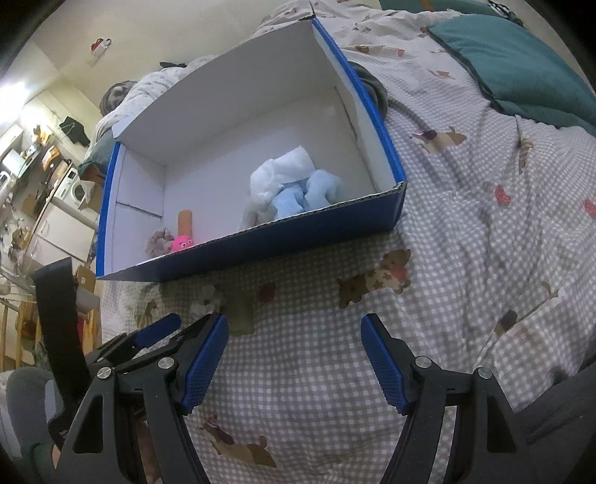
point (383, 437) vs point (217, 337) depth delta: 2.3 centimeters
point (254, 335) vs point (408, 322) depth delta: 6.2 centimeters
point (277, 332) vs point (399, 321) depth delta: 5.2 centimeters
